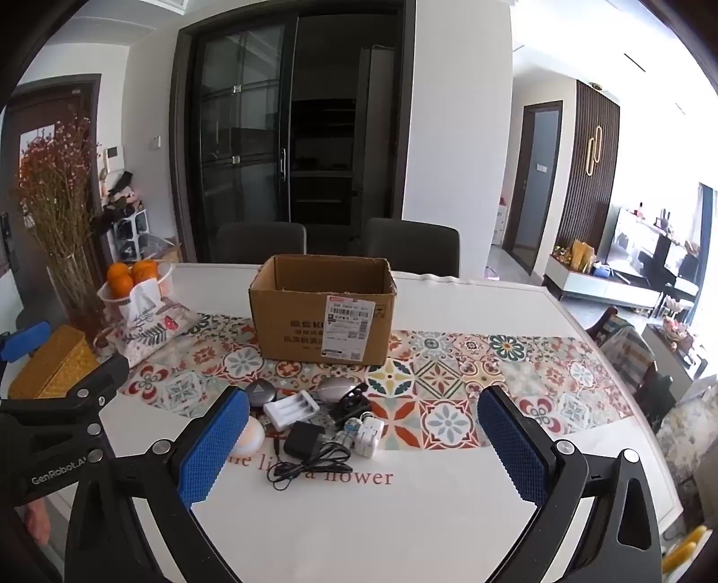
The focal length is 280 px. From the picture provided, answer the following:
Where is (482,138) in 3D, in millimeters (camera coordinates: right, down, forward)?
(695, -993, 1282)

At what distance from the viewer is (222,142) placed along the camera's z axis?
1.428 m

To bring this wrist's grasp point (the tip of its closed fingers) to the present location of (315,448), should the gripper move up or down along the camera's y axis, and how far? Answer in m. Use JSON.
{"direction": "down", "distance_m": 0.149}

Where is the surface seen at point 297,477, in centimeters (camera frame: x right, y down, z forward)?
(-8.8, 22.6, 31.5)

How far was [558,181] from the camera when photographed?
2123 mm

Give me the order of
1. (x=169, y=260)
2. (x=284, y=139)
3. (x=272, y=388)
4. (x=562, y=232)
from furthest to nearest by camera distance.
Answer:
(x=562, y=232) > (x=169, y=260) > (x=284, y=139) > (x=272, y=388)

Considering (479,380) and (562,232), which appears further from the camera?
(562,232)

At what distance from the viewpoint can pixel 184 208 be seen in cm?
160.0

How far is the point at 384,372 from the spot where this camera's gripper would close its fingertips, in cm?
38.1

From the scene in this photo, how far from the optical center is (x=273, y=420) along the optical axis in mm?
364

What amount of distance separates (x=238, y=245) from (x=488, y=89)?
158.2 cm

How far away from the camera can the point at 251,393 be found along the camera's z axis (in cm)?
39.9

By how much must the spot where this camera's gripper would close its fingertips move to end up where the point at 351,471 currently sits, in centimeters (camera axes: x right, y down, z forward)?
(-1.6, 17.6, 18.8)

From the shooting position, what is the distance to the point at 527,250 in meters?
3.505

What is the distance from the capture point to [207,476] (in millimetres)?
66

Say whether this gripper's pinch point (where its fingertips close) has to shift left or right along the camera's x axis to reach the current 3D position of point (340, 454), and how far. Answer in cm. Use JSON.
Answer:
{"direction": "left", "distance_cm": 3.2}

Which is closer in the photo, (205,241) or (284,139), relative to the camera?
(284,139)

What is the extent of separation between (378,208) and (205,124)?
1.373m

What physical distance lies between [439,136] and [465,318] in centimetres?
120.0

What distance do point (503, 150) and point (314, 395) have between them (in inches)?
65.64

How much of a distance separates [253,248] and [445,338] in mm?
709

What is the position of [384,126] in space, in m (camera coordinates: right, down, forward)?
(0.138, -1.151, 1.471)

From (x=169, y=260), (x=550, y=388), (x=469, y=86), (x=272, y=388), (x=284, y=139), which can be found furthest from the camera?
(x=169, y=260)

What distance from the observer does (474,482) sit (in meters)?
0.309

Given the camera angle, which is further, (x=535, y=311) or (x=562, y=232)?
(x=562, y=232)

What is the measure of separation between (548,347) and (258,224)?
0.974m

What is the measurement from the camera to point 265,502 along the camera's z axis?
27.6 cm
